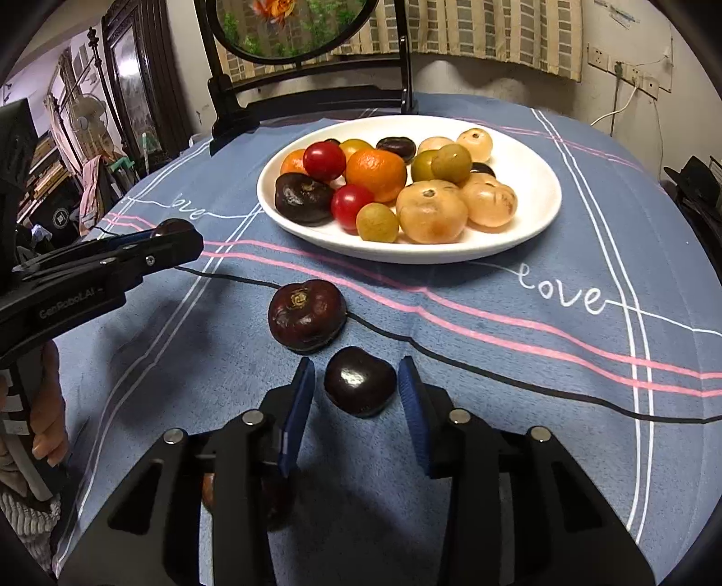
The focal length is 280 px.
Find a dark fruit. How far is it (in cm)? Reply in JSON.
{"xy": [359, 381], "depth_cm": 11.0}
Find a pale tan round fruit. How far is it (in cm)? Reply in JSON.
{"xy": [432, 212], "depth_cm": 14.9}
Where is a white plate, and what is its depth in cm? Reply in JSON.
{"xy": [515, 163], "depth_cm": 21.3}
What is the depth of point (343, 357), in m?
0.117
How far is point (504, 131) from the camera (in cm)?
28.9
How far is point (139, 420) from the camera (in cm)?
11.7
